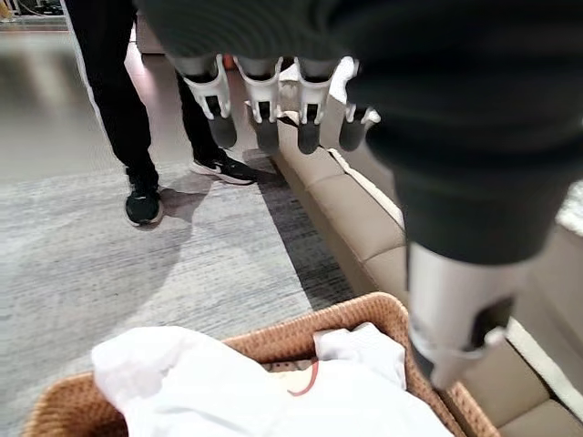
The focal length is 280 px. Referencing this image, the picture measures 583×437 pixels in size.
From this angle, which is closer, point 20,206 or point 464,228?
point 464,228

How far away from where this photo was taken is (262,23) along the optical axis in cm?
6.3

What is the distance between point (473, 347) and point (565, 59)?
0.096 metres

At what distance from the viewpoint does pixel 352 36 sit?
0.192 ft

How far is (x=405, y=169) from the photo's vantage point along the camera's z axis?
7.8 cm

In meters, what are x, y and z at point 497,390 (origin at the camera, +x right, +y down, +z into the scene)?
(0.221, 0.172, 0.313)

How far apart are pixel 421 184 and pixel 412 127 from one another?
0.015 meters

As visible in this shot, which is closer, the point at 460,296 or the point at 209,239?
the point at 460,296

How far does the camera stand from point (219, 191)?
1.137m

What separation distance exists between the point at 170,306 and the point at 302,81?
2.325 feet

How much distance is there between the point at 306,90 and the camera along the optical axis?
0.483ft

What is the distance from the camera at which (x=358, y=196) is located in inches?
25.42

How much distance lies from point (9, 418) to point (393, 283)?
722mm

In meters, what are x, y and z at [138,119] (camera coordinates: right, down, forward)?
(-0.502, -0.361, 0.891)

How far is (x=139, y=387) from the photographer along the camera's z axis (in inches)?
11.59

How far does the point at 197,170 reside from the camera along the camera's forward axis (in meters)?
1.236

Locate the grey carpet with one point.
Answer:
[110, 264]

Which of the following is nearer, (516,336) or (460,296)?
(460,296)
